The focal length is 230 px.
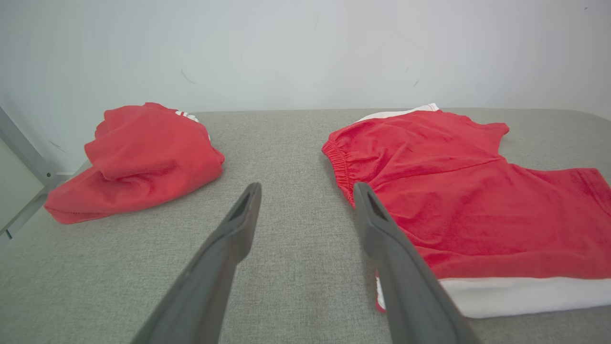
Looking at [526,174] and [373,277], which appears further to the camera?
[526,174]

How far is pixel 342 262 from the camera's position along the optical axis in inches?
7.66

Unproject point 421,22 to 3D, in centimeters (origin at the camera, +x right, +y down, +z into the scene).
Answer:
(24.8, -30.7, 49.4)

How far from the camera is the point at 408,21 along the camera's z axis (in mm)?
493

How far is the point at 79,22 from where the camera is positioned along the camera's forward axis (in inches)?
17.91

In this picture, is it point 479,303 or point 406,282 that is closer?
point 406,282

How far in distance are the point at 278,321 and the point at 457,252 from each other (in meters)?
0.147

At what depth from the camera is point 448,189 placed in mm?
228

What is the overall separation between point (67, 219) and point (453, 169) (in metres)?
0.418

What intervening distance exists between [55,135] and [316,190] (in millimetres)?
774

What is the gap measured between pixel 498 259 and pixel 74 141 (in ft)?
2.950

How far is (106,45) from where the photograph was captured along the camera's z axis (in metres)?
0.484

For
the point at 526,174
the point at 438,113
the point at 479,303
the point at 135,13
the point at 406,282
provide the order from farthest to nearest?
the point at 135,13, the point at 438,113, the point at 526,174, the point at 479,303, the point at 406,282

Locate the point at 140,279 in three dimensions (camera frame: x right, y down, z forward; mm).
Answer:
(-134, 93, 185)

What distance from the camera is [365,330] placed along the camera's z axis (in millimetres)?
161

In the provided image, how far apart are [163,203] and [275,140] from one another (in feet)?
0.511

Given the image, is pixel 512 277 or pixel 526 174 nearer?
pixel 512 277

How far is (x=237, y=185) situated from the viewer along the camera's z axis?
258mm

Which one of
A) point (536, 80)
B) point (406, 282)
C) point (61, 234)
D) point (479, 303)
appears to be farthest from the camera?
point (536, 80)

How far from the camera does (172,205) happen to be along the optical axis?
0.239 meters

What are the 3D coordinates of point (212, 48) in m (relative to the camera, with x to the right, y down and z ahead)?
(-0.201, -0.253, 0.503)

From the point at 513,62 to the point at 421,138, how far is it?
0.470m

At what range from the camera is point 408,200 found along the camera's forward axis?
0.710ft
